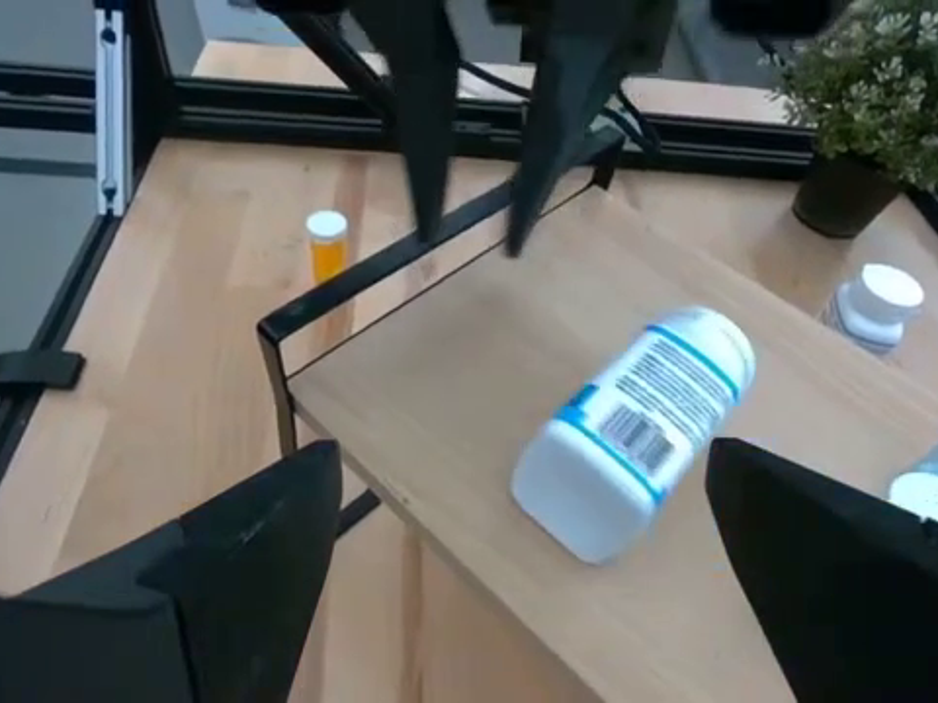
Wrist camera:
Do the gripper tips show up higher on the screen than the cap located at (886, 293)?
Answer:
No.
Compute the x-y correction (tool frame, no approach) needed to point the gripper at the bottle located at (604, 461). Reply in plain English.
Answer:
Translate 2.8 cm to the right and 3.1 cm down.
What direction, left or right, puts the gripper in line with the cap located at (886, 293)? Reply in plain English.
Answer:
Right, that's it.
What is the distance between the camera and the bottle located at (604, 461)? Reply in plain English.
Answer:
Its depth is about 16.9 cm.
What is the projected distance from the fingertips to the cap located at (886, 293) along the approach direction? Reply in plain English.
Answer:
28.9 cm along the approach axis.
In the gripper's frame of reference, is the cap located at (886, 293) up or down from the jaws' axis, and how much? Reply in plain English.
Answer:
The gripper's vertical error to the cap located at (886, 293), expressed in its own frame, is 4.8 cm down.
